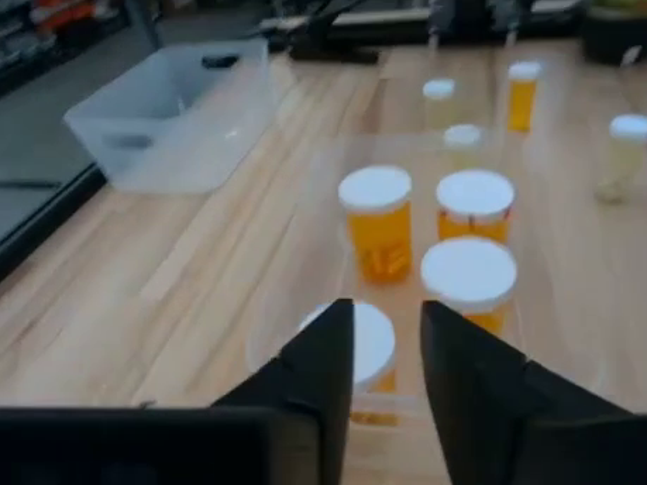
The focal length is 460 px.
Out of the spot at 200,209 and the spot at 454,354, closest to the camera is the spot at 454,354.
The additional distance from the camera to the spot at 245,89, beyond the spot at 126,363, is 220 millimetres.
The spot at 10,357 and the spot at 454,354 are 338 millimetres apart.
From the camera's viewpoint, the closer of the spot at 16,71 and the spot at 389,150 is the spot at 389,150.
The picture puts the spot at 10,357 at a depth of 318 millimetres.
A string stretched from the spot at 16,71 to the spot at 200,209 would measure 3987 millimetres.
